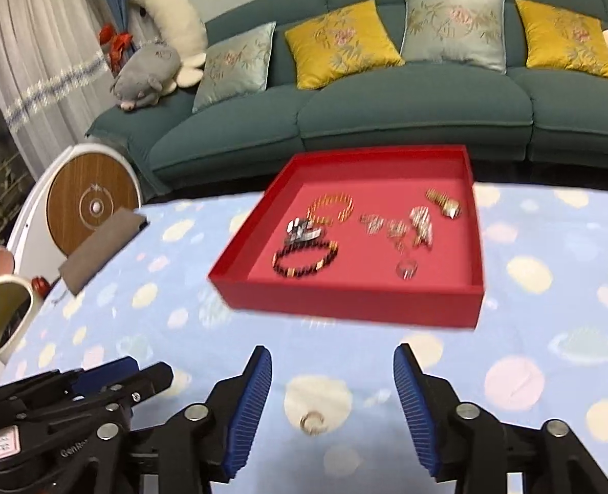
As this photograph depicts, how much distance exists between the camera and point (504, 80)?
0.720 m

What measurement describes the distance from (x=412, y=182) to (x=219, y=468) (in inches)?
15.79

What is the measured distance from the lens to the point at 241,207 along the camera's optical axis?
47.9 cm

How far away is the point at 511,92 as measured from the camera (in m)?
0.671

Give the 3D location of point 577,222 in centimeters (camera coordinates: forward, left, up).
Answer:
(25.8, -30.8, 3.5)

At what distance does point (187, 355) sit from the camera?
0.936 feet

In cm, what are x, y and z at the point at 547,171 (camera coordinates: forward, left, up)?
(80.1, -80.5, 27.2)

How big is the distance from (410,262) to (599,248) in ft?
0.720

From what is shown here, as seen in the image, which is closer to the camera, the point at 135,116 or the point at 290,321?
the point at 290,321

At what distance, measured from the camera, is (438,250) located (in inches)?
11.58

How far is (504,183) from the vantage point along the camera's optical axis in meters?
0.949

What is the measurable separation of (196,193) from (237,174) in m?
0.354

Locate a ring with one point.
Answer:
(406, 267)

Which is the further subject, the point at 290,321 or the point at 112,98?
the point at 112,98

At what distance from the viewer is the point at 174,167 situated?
1.158 metres

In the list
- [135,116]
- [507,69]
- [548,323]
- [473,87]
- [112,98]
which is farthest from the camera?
[112,98]

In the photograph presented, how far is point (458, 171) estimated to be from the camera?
366 millimetres

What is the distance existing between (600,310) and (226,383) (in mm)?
295
